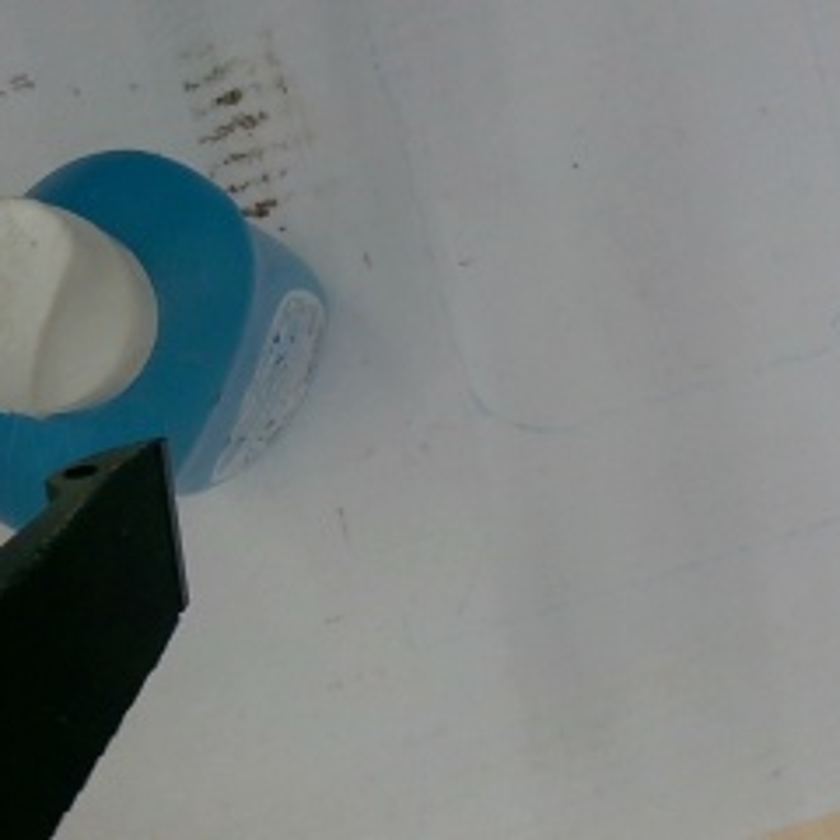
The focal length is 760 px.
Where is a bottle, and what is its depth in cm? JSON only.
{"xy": [127, 313], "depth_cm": 12.2}
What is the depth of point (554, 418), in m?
0.316
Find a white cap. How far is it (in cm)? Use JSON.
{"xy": [40, 299], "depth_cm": 11.1}
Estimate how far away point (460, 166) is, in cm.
30.9
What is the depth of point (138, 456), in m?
0.090
